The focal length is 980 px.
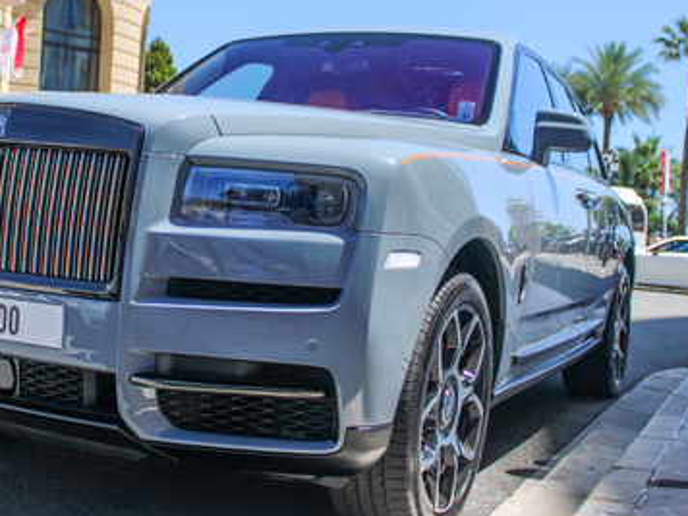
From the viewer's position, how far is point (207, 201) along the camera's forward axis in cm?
248

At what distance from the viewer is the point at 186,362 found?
2443 millimetres

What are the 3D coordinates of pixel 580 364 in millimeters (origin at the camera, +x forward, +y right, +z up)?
(5698, 1321, -593)

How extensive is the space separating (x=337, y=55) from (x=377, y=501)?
6.69 ft

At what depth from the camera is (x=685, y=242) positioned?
23.0 m

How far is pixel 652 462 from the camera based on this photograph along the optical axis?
4012 mm

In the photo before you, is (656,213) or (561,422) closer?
(561,422)

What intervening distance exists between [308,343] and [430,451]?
28.4 inches

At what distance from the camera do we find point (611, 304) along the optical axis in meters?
5.65

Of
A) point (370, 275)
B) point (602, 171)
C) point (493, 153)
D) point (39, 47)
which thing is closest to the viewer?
point (370, 275)

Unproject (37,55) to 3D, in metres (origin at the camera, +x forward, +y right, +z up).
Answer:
(23.52, -7.61, 5.05)

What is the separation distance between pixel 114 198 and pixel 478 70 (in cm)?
194

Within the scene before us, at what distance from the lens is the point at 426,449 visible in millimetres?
2910

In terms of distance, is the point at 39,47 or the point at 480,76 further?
the point at 39,47

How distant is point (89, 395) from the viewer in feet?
8.22

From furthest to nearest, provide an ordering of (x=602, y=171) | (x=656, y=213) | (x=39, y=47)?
(x=656, y=213) > (x=39, y=47) > (x=602, y=171)

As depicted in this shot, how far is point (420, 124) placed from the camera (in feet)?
10.8

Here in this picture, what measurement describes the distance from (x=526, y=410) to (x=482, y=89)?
2166 mm

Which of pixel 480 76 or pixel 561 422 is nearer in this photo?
pixel 480 76

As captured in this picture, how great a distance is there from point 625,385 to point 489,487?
311cm

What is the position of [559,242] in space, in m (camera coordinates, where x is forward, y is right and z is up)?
(4.11, 0.88, 0.07)

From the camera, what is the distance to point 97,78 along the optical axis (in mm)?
25444

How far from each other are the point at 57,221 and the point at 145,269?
33cm
